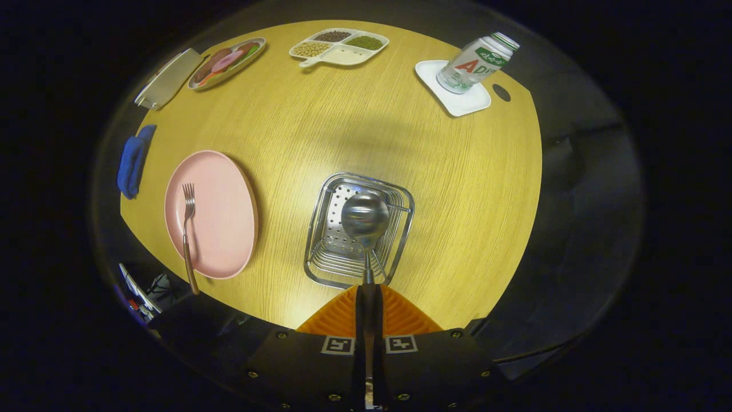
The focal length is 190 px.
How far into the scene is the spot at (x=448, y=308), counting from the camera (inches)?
10.8 inches
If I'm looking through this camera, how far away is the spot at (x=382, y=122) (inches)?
9.2 inches
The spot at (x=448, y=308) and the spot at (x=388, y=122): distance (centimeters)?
36.2 centimeters
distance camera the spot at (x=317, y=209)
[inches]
9.2 inches
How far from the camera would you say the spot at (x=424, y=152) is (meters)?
0.243 meters
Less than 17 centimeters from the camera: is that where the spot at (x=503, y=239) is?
nope
